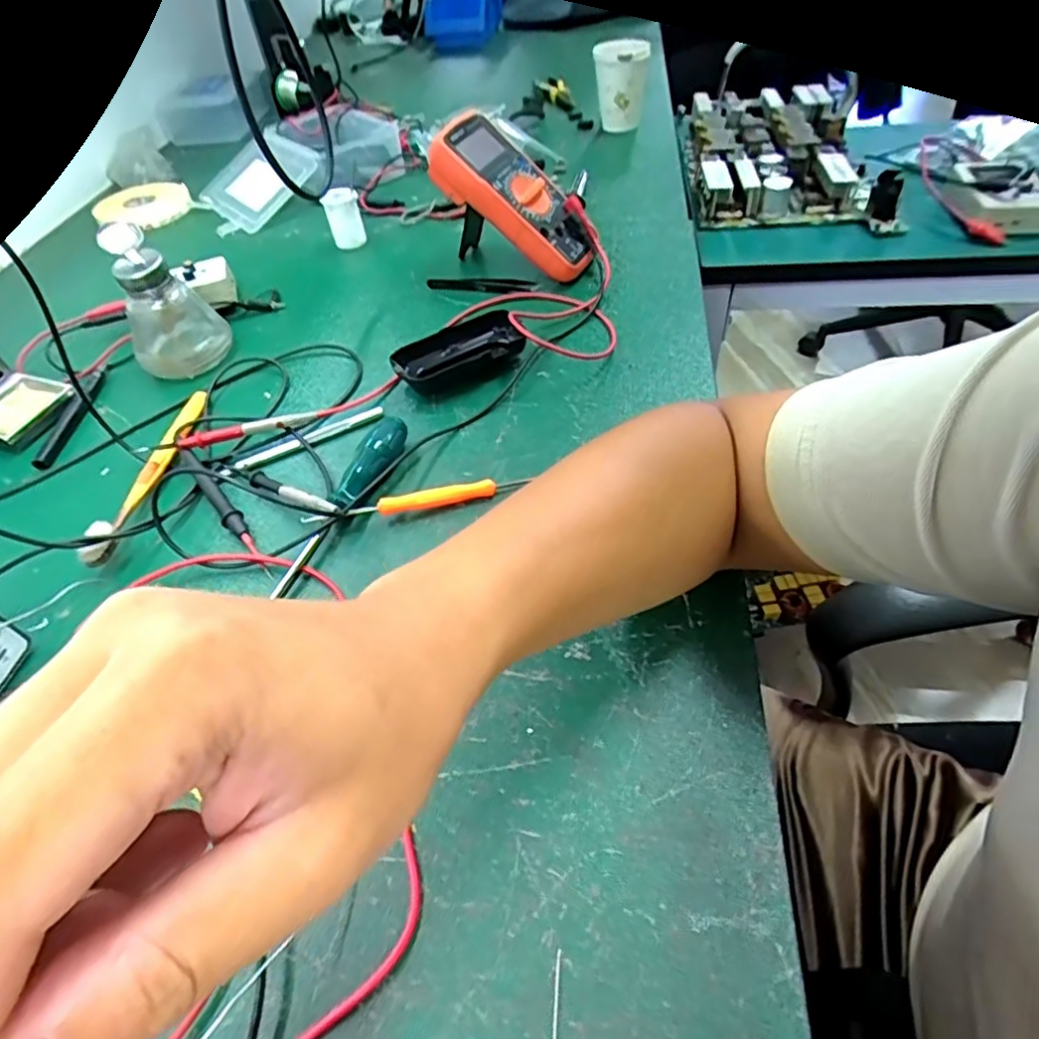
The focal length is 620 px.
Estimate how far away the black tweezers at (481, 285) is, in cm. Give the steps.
Edge pixels: (426, 285), (535, 285)
Actual size across the line of sight ≈ 10.6 cm
Size in the image = 535 - 426 = 109 px
Distance = focal length × actual size / size in the image = 620 × 10.6 / 109 = 60.3 cm
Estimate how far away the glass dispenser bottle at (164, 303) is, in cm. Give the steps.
Edge pixels: (114, 260), (216, 366)
Actual size across the line of sight ≈ 12.8 cm
Size in the image = √((216 - 114)² + (366 - 260)²) = 147 px
Distance = focal length × actual size / size in the image = 620 × 12.8 / 147 = 54.0 cm
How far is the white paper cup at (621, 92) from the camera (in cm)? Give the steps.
Edge pixels: (620, 39), (620, 134)
Actual size across the line of sight ≈ 12.2 cm
Size in the image = 134 - 39 = 95 px
Distance = focal length × actual size / size in the image = 620 × 12.2 / 95 = 79.6 cm
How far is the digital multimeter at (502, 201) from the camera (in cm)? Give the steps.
Edge pixels: (433, 136), (575, 281)
Actual size across the line of sight ≈ 19.2 cm
Size in the image = √((575 - 433)² + (281 - 136)²) = 203 px
Distance = focal length × actual size / size in the image = 620 × 19.2 / 203 = 58.6 cm
